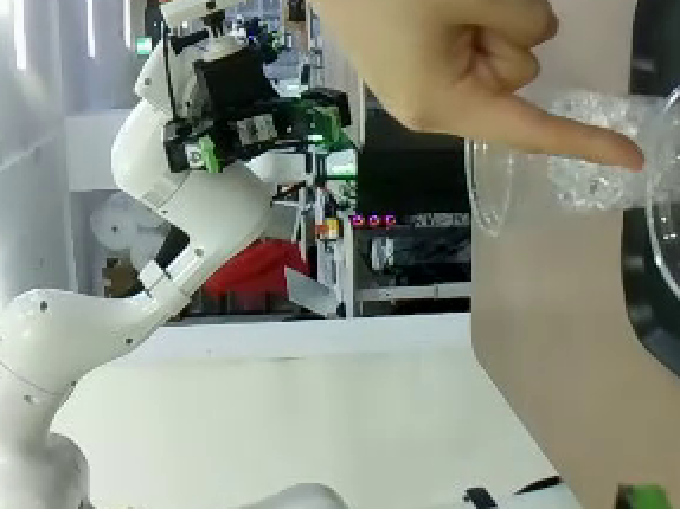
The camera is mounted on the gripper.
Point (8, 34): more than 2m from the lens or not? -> yes
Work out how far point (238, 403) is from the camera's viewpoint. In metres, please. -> 1.23m
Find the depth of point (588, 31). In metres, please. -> 0.77m
